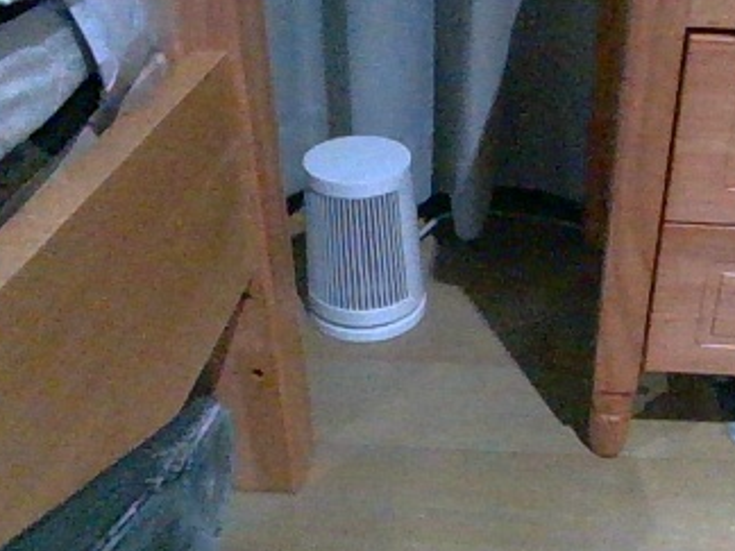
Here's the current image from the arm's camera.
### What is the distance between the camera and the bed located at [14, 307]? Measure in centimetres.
37.0 centimetres

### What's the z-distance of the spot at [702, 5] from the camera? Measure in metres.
0.572 metres

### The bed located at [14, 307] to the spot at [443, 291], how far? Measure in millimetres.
742 millimetres

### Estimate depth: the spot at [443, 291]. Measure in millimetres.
1078 millimetres

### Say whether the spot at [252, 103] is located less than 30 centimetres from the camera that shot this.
nope

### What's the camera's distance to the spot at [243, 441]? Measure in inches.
30.5 inches

